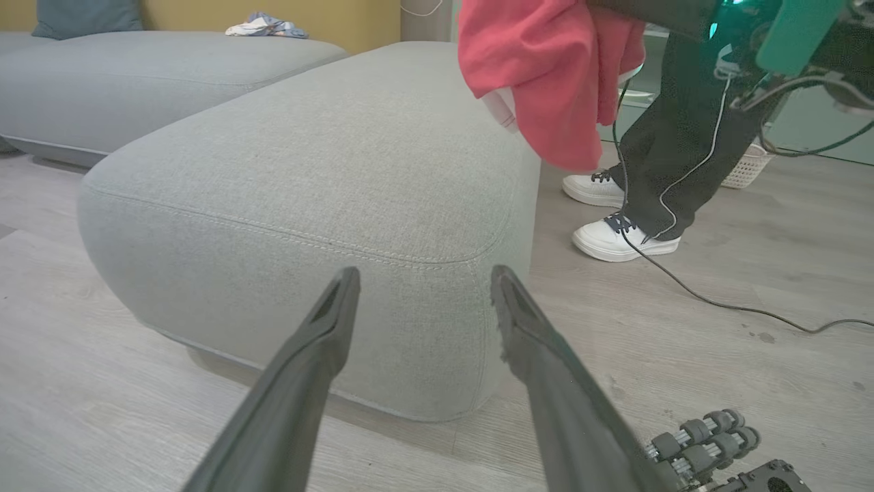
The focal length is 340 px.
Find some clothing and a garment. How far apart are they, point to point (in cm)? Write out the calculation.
Clothing: pixel (262, 24), depth: about 104.0 cm
Garment: pixel (550, 48), depth: about 18.6 cm
Offset across the image: about 83.0 cm
Depth offset = 104.0 - 18.6 = 85.4 cm
Total distance = sqrt(offset across the image^2 + depth offset^2) = sqrt(83.0^2 + 85.4^2) = 119.1 cm
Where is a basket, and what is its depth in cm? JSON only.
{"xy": [756, 158], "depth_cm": 108.6}
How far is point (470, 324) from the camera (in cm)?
31.4
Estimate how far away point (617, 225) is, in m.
0.816
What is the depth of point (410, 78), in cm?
63.4
